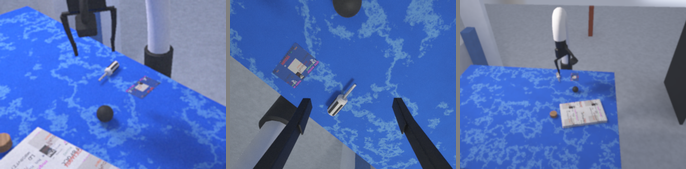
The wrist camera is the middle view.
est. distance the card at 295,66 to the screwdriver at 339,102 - 11 cm
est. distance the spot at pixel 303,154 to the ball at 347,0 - 240 cm
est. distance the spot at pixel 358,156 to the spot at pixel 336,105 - 141 cm
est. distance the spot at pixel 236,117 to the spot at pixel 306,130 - 90 cm
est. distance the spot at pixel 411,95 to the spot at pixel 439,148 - 21 cm
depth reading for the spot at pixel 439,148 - 36 cm
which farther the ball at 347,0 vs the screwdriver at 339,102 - the screwdriver
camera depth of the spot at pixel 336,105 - 28 cm
